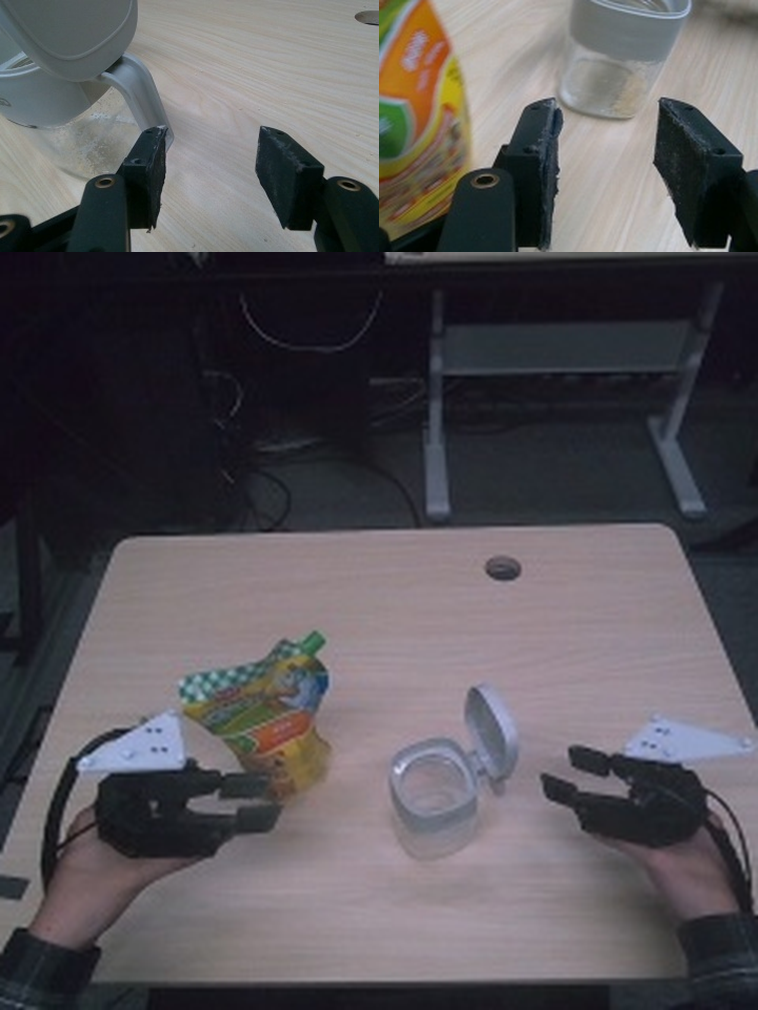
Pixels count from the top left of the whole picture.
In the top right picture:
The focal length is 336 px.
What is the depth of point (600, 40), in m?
0.210
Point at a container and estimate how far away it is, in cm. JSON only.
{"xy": [622, 36], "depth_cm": 20.4}
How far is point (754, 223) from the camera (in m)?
0.063
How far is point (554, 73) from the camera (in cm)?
29.4
